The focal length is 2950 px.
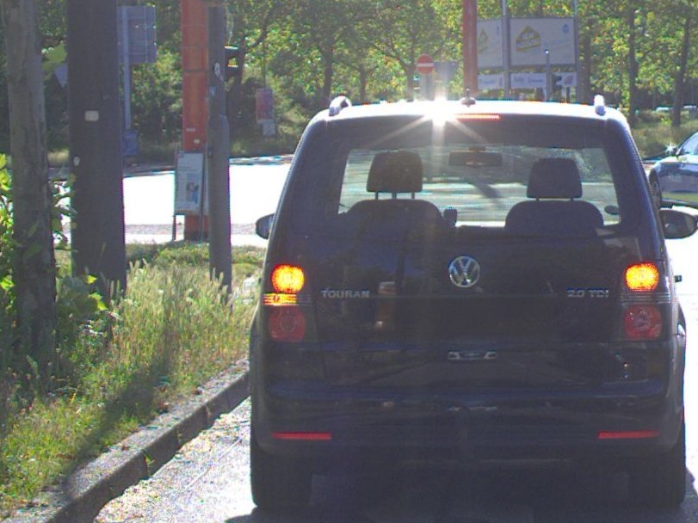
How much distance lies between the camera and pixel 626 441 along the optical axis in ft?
36.3

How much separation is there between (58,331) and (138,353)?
1.26 metres

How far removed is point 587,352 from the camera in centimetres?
1099

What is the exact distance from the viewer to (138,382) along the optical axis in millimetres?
15551

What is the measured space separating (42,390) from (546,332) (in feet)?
8.76

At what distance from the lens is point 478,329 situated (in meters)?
11.2

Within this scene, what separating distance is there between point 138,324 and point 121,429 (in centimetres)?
370

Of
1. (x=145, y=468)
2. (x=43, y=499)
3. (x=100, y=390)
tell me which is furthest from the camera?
(x=100, y=390)

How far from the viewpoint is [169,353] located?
16412mm

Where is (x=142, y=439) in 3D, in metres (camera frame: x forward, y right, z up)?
(13.28, -0.92, -0.79)

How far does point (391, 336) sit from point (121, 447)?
2.18 m

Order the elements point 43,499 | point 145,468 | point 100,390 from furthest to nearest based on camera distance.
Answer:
point 100,390 > point 145,468 > point 43,499

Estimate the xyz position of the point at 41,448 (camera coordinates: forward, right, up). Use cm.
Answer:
(1197, -123, -74)

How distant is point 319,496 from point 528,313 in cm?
120

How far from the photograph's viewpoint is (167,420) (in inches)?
555

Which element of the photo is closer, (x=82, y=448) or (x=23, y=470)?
(x=23, y=470)

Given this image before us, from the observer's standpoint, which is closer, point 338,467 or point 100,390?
point 338,467

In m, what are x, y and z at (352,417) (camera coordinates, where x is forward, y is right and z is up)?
(11.14, 0.01, -0.58)

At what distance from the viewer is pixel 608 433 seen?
11.0 metres

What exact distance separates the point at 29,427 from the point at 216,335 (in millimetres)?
4890

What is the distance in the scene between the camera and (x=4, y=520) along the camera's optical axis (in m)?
10.6

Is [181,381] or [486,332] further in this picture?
[181,381]

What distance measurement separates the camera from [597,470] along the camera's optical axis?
11.4 metres
